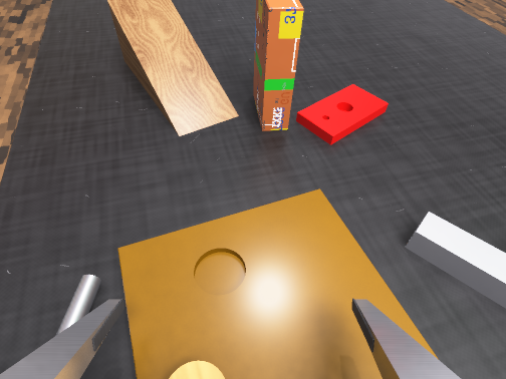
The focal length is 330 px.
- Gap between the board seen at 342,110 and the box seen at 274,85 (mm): 10 mm
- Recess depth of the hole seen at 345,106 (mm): 8 mm
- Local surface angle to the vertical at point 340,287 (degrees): 90 degrees
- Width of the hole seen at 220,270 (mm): 29 mm
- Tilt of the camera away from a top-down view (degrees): 41 degrees
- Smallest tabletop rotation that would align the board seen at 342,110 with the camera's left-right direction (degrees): 40 degrees
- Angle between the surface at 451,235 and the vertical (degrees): 90 degrees
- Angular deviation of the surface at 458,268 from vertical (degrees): 0 degrees
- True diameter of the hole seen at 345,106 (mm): 15 mm
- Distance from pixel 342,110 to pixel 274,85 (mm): 86 mm
